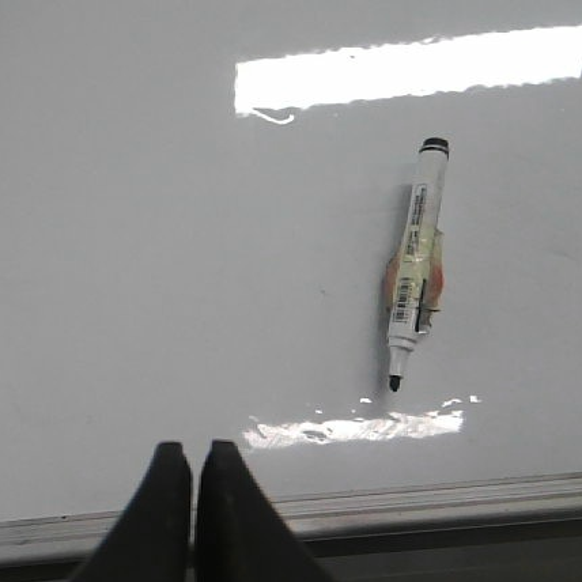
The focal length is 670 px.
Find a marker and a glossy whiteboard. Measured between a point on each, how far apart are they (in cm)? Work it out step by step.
Marker: at (414, 279), depth ≈ 34.0 cm
Glossy whiteboard: at (50, 257), depth ≈ 36.8 cm
Gap across the image ≈ 19.0 cm
Depth gap = 36.8 − 34.0 = 2.8 cm
Straight-line distance = √(gap across the image² + depth gap²) = √(19.0² + 2.8²) = 19.2 cm
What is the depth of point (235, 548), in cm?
8.0
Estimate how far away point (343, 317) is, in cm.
35.5
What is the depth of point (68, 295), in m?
0.362
